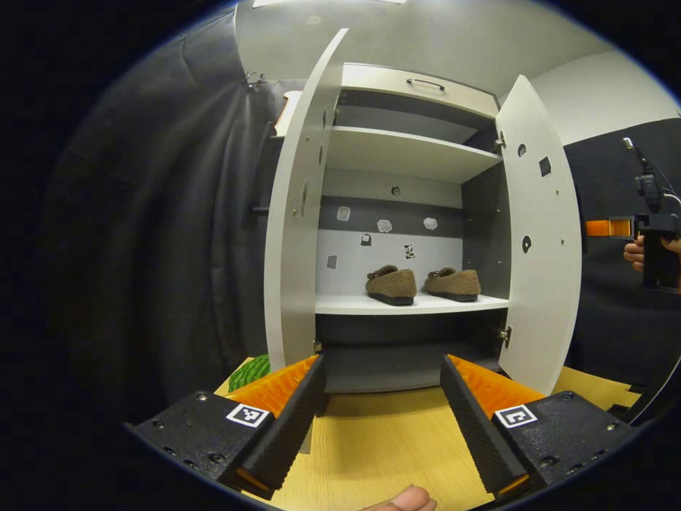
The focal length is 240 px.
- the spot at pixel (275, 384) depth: 105 mm
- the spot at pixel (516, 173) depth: 418 mm
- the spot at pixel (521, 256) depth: 416 mm
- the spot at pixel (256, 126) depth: 795 mm
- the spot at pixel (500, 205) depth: 505 mm
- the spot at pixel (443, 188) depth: 720 mm
